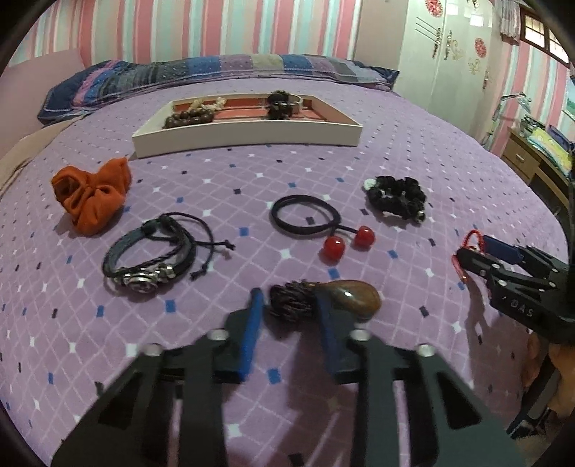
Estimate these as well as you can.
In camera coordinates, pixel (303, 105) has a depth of 465 mm.
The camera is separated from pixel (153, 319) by 106 mm.
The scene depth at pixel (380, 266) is 151 mm.
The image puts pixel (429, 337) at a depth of 114 mm.
